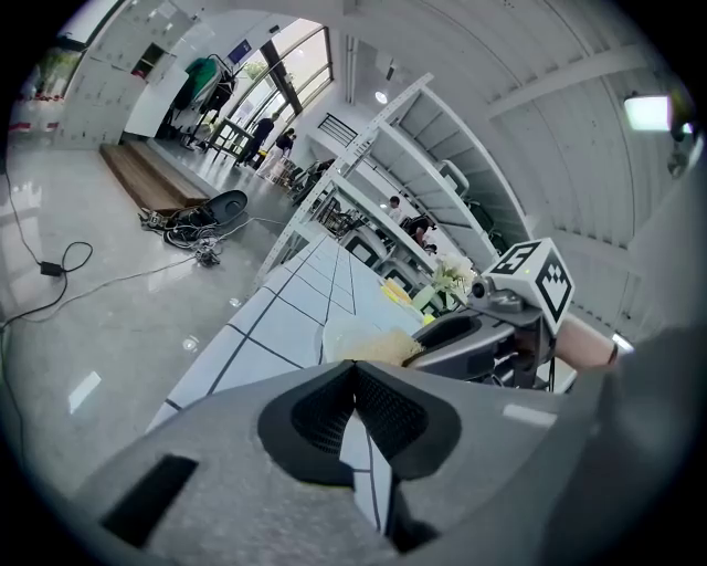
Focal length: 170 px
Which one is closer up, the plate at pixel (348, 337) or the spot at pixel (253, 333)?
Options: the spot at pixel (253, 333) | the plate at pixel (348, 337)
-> the spot at pixel (253, 333)
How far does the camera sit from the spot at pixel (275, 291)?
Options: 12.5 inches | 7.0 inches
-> 7.0 inches
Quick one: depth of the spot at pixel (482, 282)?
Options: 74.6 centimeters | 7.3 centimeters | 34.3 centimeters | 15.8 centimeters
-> 15.8 centimeters
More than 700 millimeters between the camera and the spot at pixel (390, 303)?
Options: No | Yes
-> No
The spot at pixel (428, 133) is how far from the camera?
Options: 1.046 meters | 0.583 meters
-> 1.046 meters
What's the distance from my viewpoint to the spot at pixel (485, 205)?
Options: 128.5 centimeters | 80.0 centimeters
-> 128.5 centimeters
